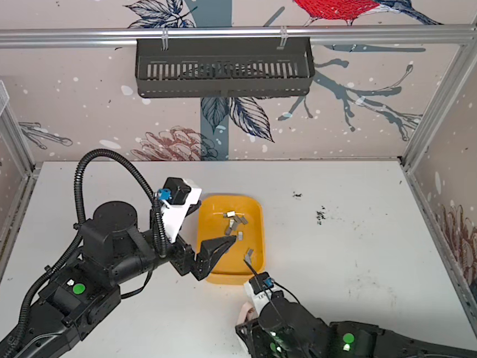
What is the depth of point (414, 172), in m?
1.26
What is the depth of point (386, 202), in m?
1.14
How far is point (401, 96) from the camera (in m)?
1.09
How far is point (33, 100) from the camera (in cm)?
111.0
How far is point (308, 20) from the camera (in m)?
0.95
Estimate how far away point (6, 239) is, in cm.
112.5
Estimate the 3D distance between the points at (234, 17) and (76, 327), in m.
0.78
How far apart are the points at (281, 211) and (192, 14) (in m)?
0.56
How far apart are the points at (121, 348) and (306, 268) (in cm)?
48.2
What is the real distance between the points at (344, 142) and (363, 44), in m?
0.32
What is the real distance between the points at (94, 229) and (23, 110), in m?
0.77
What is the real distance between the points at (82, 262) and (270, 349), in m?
0.35
